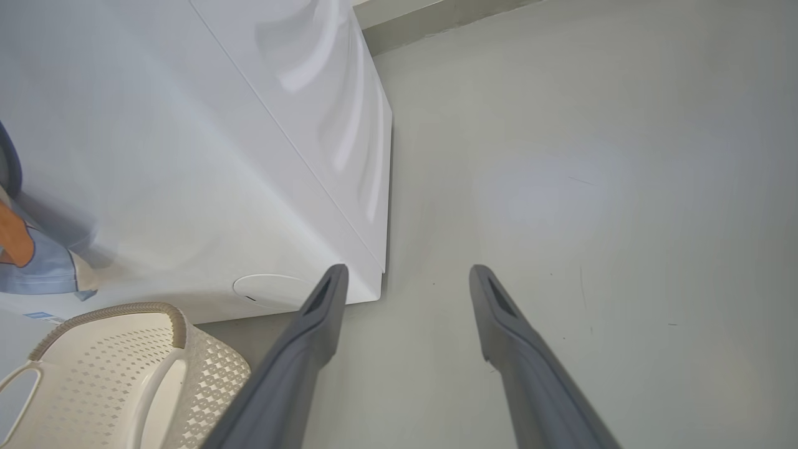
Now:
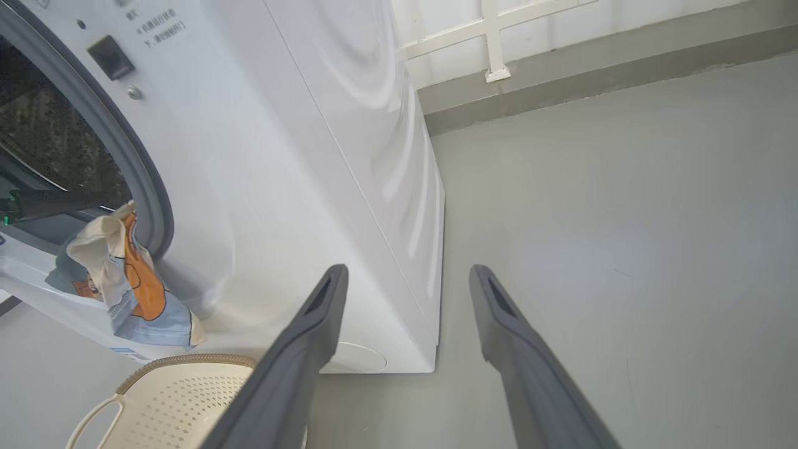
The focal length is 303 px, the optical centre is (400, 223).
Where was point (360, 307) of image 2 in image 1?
[270, 224]
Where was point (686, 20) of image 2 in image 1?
out of view
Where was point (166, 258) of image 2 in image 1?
[27, 190]
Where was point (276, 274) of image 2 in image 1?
[150, 190]
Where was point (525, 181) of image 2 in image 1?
[479, 94]
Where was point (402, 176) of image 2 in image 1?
[319, 70]
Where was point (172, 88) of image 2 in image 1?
out of view
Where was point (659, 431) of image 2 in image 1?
[613, 331]
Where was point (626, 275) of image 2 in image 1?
[581, 180]
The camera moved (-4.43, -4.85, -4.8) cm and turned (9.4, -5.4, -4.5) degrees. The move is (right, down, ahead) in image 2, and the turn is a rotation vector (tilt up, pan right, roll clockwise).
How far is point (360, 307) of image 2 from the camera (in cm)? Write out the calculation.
Same point in image 1: (270, 224)
Lens distortion: small
Corrected for the turn = (270, 224) rotated by (-9.4, 5.4, 4.5) degrees = (300, 264)
Parallax in x = 300 - 360 = -60 px
Pixels from centre = 300 - 400 = -100 px
Depth = (focal length * move right - pixels from centre * move ahead) / parallax = (303 * (-4.43) - (-100) * (-4.8)) / (-60) = (-1342.29 - 480) / (-60) = -1822.29 / (-60) = 30.4 cm
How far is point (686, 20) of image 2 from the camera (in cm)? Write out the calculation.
Same point in image 1: out of view, so can't triangulate
Estimated depth: about 74.2 cm
